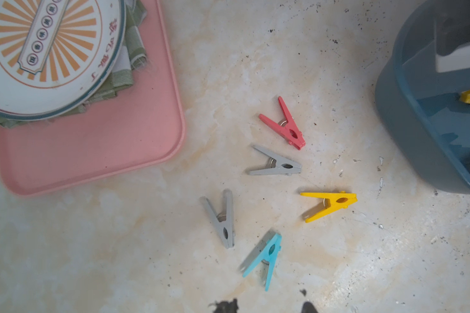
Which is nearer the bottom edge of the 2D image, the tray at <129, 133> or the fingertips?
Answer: The fingertips are nearer the bottom of the 2D image than the tray at <129, 133>.
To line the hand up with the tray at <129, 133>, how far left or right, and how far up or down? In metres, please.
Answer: I'd say 0.145 metres to the left and 0.028 metres up.
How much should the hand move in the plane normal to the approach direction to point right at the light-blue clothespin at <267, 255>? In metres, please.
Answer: The in-plane displacement from the gripper axis to the light-blue clothespin at <267, 255> amounts to 0.009 metres to the right and 0.069 metres down.
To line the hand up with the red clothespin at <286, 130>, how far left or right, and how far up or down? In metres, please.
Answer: I'd say 0.029 metres to the right and 0.036 metres up.
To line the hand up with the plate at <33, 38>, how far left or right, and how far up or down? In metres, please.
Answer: I'd say 0.244 metres to the left and 0.116 metres up.
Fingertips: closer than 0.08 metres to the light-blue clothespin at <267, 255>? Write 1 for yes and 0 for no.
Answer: 0
